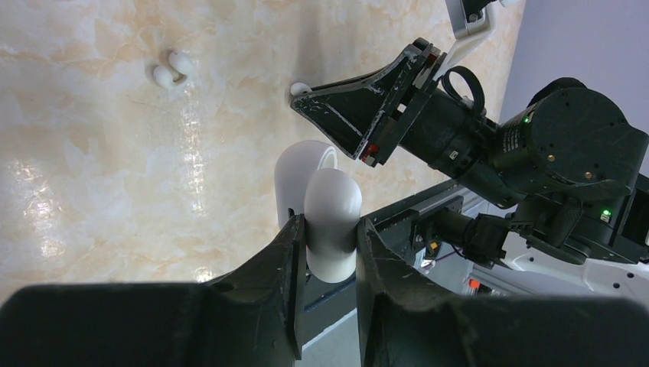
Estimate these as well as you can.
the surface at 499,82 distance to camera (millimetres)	705
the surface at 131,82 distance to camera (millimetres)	218
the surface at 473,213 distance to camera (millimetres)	794
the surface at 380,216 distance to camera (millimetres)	507
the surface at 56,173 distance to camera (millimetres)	203
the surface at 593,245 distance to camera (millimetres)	247
